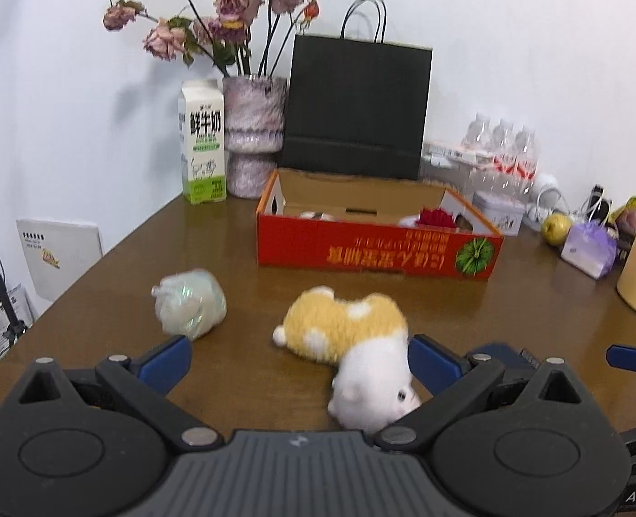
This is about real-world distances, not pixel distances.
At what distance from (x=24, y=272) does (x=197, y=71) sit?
1.044 meters

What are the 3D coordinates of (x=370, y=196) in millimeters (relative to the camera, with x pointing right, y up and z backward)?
(98, 115, -619)

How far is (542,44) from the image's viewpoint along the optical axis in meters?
0.541

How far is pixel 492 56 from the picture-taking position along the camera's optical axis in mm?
580

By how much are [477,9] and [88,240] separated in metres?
1.200

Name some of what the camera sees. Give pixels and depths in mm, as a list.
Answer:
- red cardboard box (375, 248): 417 mm
- apple (555, 225): 570 mm
- brown table (120, 269): 389 mm
- black paper bag (354, 109): 571 mm
- milk carton (204, 144): 570 mm

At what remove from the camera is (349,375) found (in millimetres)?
224

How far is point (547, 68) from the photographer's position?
0.567 metres

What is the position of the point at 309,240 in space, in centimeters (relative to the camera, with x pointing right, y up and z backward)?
(-1.0, 2.1, -41.0)

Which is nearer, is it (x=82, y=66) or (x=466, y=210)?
(x=466, y=210)

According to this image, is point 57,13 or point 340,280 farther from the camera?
point 57,13

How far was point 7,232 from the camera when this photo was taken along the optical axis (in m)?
0.875

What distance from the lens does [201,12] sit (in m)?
0.575

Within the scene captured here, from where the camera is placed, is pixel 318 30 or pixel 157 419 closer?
pixel 157 419

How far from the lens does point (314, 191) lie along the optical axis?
615 millimetres

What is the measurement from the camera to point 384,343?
0.807ft

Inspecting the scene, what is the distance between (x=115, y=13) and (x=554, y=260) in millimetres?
937

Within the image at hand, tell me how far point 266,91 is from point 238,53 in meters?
0.091
